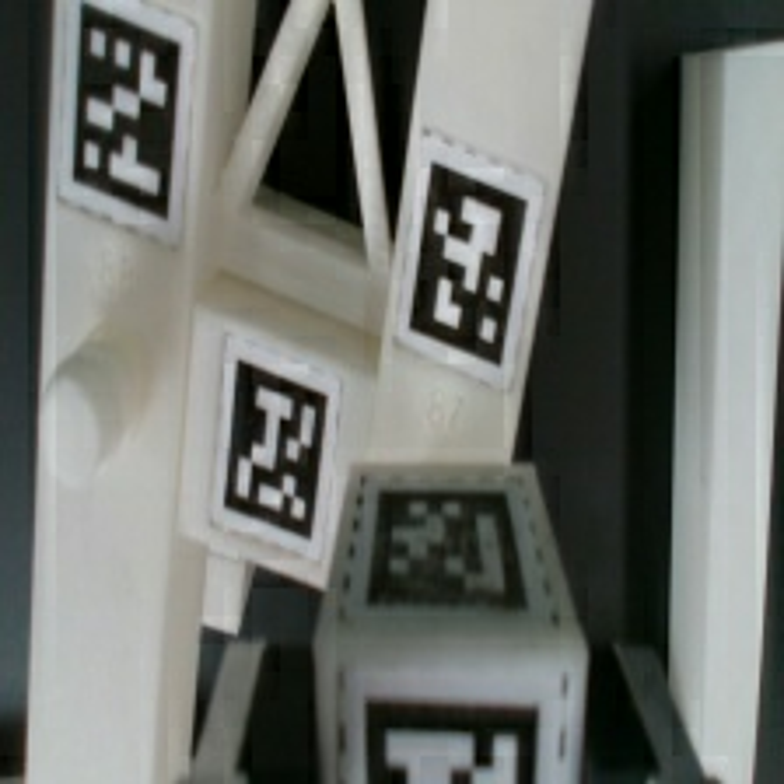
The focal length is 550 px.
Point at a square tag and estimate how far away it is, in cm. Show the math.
Position in the image: (124, 152)
Edge pixels: (63, 117), (185, 126)
Size in the image = √((185 - 63)² + (126 - 117)²) = 122 px
True size ≈ 2.5 cm
Distance from the camera = focal length · true size / size in the image = 550 · 2.5 / 122 = 11.3 cm
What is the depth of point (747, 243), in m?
0.180
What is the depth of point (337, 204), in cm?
20.9
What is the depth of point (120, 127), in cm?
11.6
